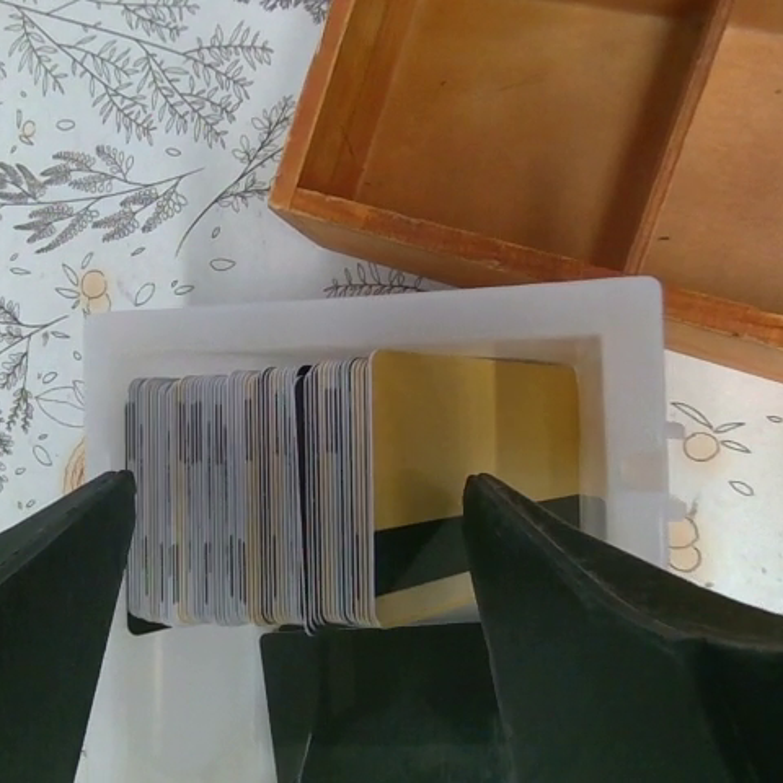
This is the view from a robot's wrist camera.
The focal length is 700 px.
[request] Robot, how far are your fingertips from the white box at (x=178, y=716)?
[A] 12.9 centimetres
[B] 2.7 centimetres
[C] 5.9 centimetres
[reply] A
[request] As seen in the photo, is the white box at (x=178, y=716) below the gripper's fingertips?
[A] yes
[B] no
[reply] A
